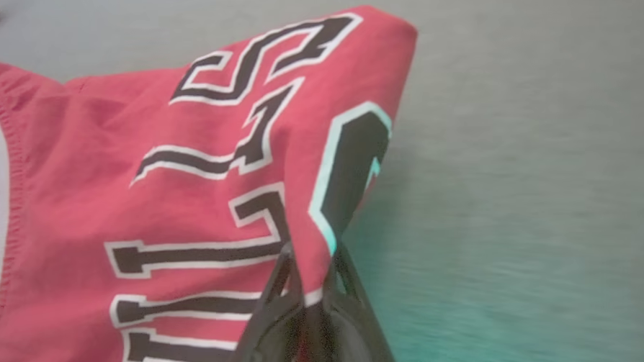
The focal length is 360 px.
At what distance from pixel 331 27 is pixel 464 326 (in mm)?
101

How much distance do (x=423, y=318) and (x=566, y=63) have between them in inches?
5.13

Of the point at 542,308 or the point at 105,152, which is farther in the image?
the point at 105,152

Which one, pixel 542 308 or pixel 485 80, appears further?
pixel 485 80

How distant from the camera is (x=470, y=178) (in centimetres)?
13.7

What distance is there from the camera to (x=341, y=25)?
111 mm

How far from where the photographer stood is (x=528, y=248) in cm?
11.8

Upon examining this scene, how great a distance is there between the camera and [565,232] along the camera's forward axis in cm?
11.9

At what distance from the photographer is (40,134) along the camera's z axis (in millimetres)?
138

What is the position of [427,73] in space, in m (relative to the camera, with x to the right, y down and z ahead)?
(0.049, -0.050, 0.174)

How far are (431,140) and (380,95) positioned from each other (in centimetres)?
5.5

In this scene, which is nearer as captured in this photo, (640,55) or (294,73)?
(294,73)

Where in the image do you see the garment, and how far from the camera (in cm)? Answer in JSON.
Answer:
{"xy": [136, 207], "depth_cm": 11.1}

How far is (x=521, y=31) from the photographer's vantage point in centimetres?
18.0

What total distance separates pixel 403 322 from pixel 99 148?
127mm

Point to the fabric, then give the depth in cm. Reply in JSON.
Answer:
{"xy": [312, 273], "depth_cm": 8.0}

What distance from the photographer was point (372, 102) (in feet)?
0.332

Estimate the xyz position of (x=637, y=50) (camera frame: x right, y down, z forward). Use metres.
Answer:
(0.138, -0.057, 0.161)

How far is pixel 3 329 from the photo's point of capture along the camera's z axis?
111 mm
